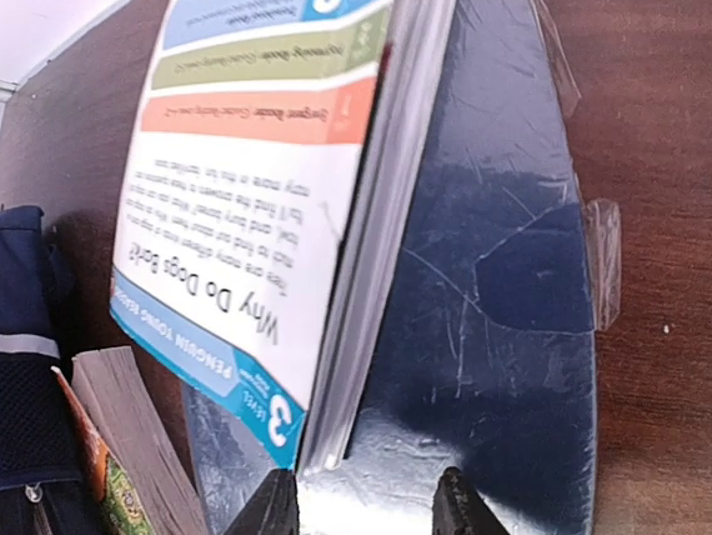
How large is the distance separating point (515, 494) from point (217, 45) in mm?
170

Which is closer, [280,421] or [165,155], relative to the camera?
[280,421]

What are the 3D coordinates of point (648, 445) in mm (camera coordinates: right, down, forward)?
(80, 49, 90)

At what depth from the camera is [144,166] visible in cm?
16.1

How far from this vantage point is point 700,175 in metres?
0.09

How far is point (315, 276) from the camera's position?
0.10 m

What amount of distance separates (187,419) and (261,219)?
0.09 m

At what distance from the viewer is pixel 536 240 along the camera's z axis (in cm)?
9.0

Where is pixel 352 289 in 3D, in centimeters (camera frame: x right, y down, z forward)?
(-0.1, 0.5, 10.0)

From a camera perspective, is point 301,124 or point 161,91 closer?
point 301,124

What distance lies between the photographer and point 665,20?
0.09m

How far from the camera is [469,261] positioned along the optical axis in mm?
98

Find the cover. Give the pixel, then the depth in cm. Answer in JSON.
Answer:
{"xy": [245, 201], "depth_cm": 12.2}

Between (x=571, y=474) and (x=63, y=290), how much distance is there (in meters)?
0.30

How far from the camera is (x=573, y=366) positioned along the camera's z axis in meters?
0.09

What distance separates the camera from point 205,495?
0.503ft

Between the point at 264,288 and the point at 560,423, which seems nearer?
the point at 560,423

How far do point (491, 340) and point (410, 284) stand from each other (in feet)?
0.08
